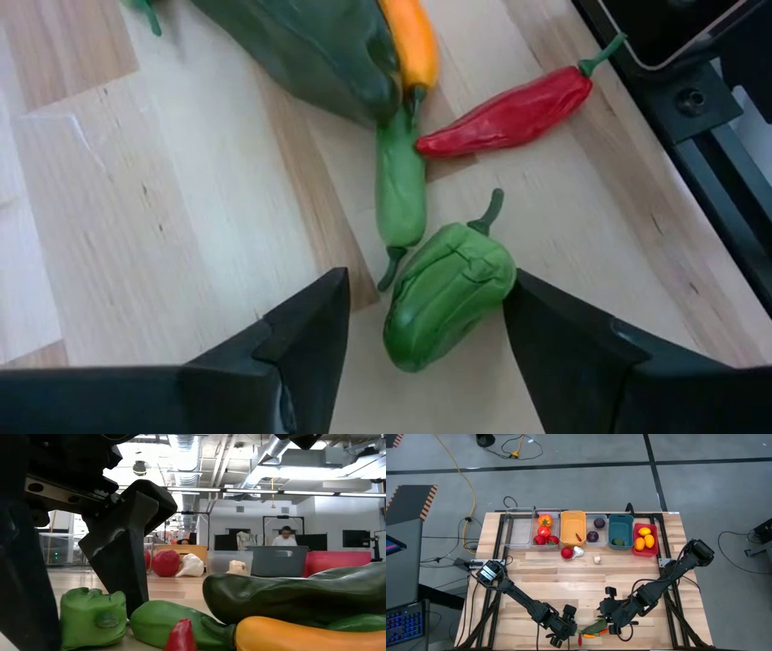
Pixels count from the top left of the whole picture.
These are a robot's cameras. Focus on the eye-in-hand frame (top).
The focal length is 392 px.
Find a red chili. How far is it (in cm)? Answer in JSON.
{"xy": [507, 111], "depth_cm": 11.2}
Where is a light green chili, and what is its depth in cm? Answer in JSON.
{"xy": [401, 192], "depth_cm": 10.7}
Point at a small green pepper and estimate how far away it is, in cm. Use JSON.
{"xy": [445, 296], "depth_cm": 9.2}
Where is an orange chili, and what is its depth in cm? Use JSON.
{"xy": [410, 44], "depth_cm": 11.1}
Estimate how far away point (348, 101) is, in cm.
10.3
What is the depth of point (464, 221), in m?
0.12
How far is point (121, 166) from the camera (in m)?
0.12
